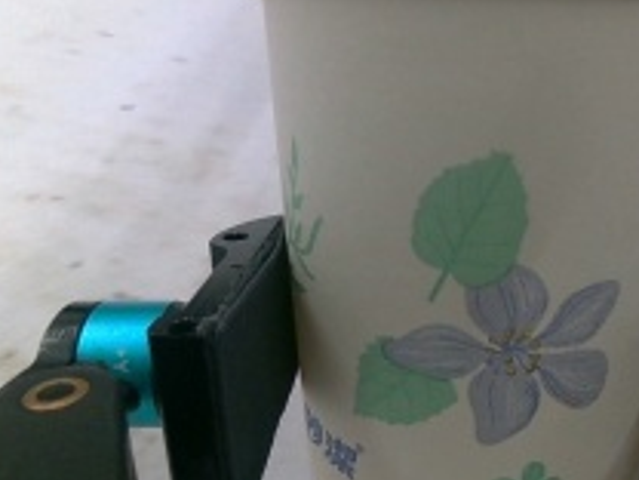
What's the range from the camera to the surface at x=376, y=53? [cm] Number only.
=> 7.0
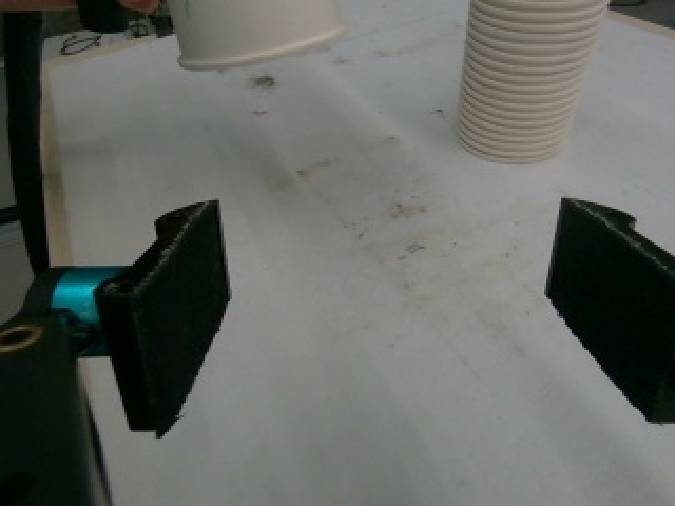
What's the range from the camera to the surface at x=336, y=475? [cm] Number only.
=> 16.2
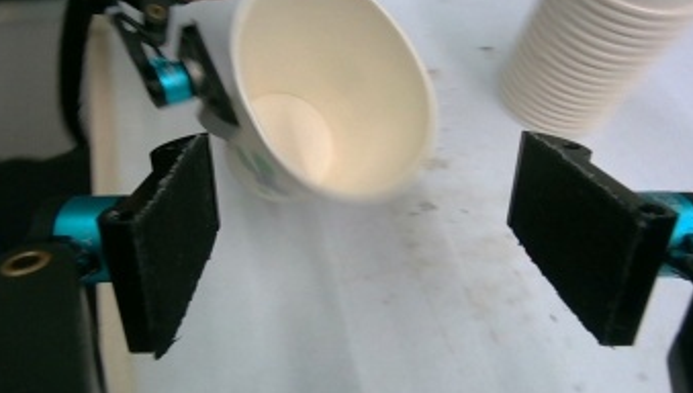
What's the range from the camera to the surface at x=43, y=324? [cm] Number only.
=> 5.5
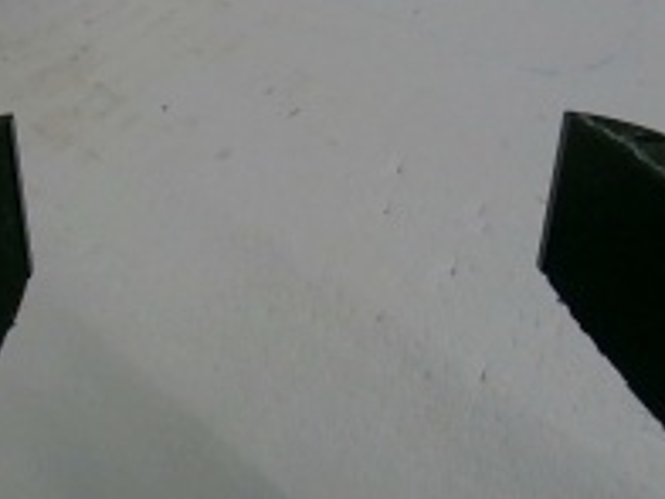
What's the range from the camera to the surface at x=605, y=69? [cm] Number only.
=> 28.7
